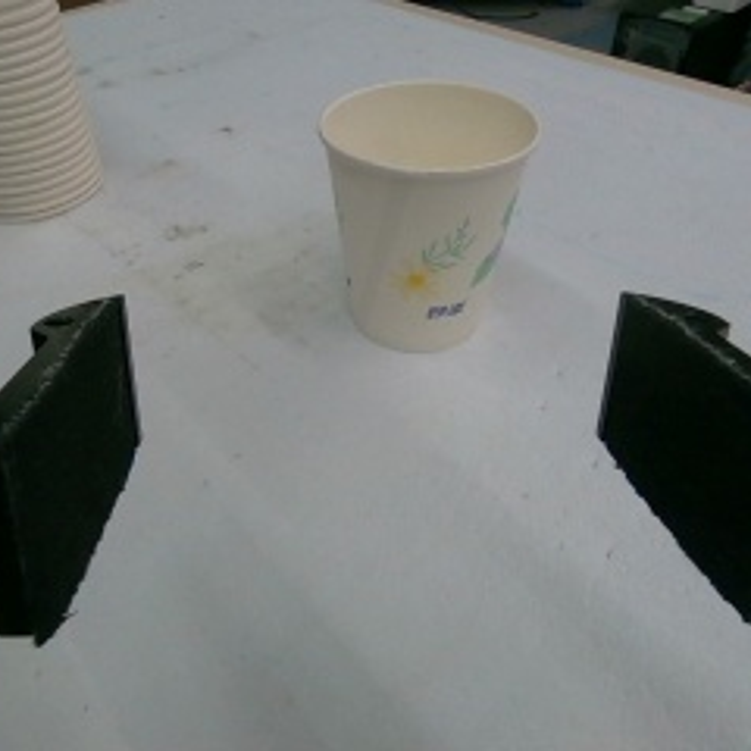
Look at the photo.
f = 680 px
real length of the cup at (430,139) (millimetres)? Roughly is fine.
97 mm
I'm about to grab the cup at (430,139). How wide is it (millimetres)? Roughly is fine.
58 mm
